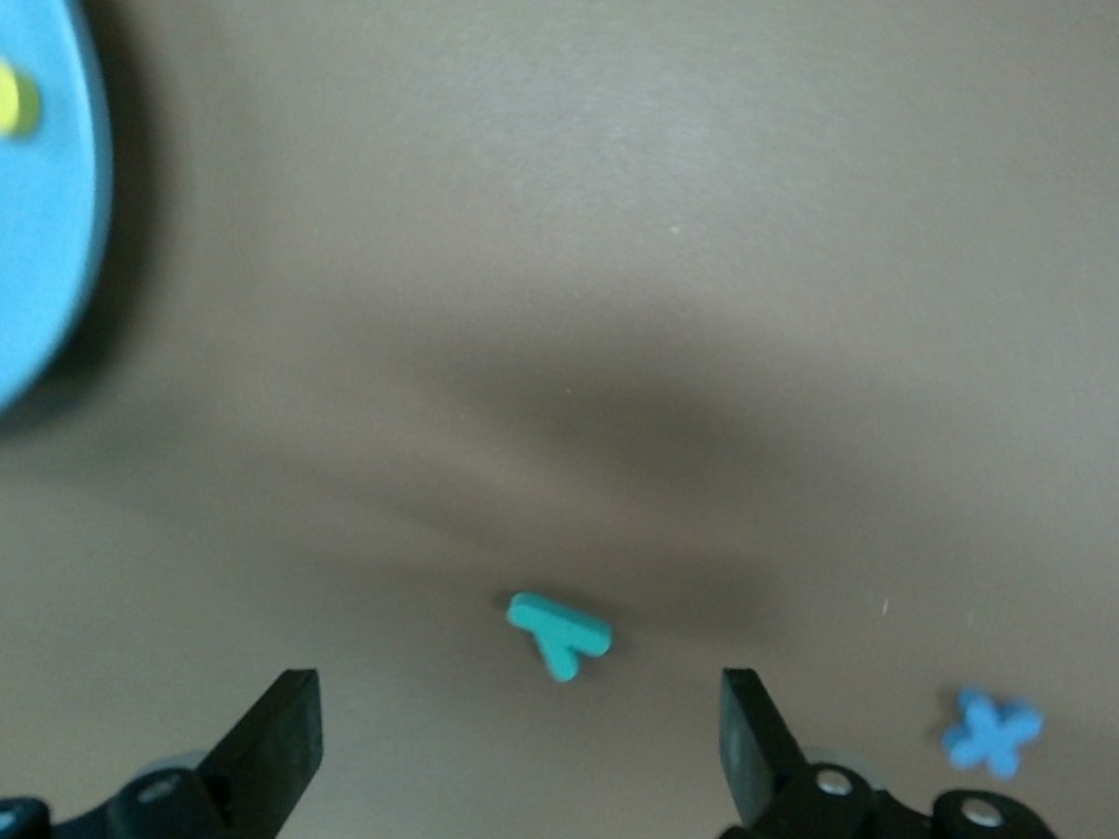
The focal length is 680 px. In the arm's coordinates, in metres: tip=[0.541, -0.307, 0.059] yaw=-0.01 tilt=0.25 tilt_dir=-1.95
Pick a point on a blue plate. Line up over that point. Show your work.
Blue plate: pixel (56, 170)
Going straight down, the gripper lands at: (550, 556)
Error right in the picture ≈ -0.140 m
Error up in the picture ≈ 0.123 m
Picture right, in the arm's axes = (cos(yaw), sin(yaw)) = (cos(-0.01), sin(-0.01)) = (1.000, -0.010)
Picture up, in the arm's axes = (-sin(yaw), cos(yaw)) = (0.010, 1.000)
Move = error right × picture right + error up × picture up = -0.140 × (1.000, -0.010) + 0.123 × (0.010, 1.000) = (-0.139, 0.124) m
Goal = tip + move = (0.541, -0.307) + (-0.139, 0.124) = (0.402, -0.183) m
Length of the move = √((-0.139)² + 0.124²) = 0.186 m
Lined up to begin with (within 0.02 m)? 0.186 ≥ 0.02, so no
